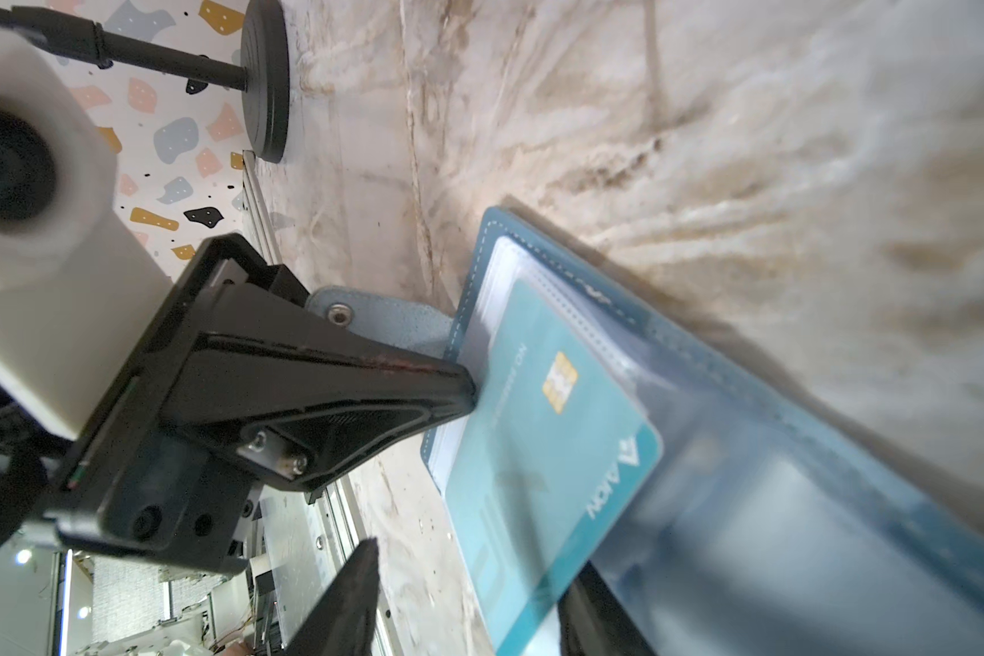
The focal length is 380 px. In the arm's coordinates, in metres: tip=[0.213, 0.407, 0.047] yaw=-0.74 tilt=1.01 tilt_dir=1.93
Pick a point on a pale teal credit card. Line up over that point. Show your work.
Pale teal credit card: at (524, 475)
Going straight down, the gripper lands at: (503, 543)
Error right in the image ≈ 0.007 m
Error up in the image ≈ 0.020 m
Image right, in the arm's axes = (cos(yaw), sin(yaw)) = (cos(-0.74), sin(-0.74)) = (0.738, -0.674)
Image up, in the arm's axes = (-sin(yaw), cos(yaw)) = (0.674, 0.738)
Move = error right · image right + error up · image up = 0.007 · (0.738, -0.674) + 0.020 · (0.674, 0.738) = (0.019, 0.010) m
New position = tip + move = (0.213, 0.407) + (0.019, 0.010) = (0.232, 0.417) m
Distance to move = √(0.019² + 0.010²) = 0.021 m
Lined up already (within 0.02 m)? 0.021 ≥ 0.02, so no
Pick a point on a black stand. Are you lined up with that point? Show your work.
Black stand: at (267, 78)
Going straight down, the gripper lands at: (503, 543)
Error right in the image ≈ -0.256 m
Error up in the image ≈ 0.218 m
Image right, in the arm's axes = (cos(yaw), sin(yaw)) = (cos(-0.74), sin(-0.74)) = (0.738, -0.674)
Image up, in the arm's axes = (-sin(yaw), cos(yaw)) = (0.674, 0.738)
Move = error right · image right + error up · image up = -0.256 · (0.738, -0.674) + 0.218 · (0.674, 0.738) = (-0.042, 0.333) m
New position = tip + move = (0.213, 0.407) + (-0.042, 0.333) = (0.171, 0.740) m
Distance to move = √((-0.042)² + 0.333²) = 0.336 m
Lined up (within 0.02 m)? 0.336 ≥ 0.02, so no
